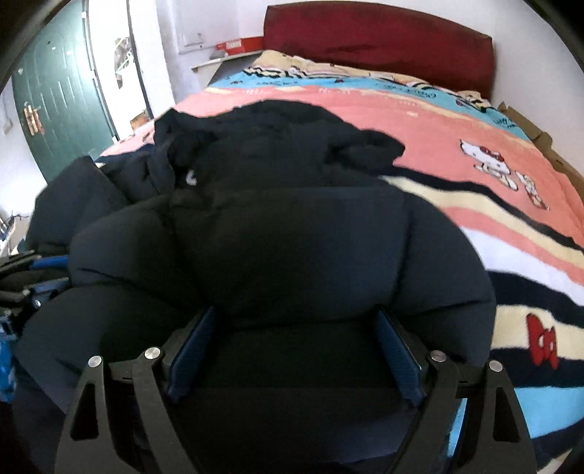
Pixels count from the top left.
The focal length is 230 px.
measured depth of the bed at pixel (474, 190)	0.249 m
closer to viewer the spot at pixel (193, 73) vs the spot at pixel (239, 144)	the spot at pixel (239, 144)
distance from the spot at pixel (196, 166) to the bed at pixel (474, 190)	0.391 m
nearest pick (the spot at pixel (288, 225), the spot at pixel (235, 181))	the spot at pixel (288, 225)
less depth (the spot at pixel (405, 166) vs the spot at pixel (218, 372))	the spot at pixel (218, 372)
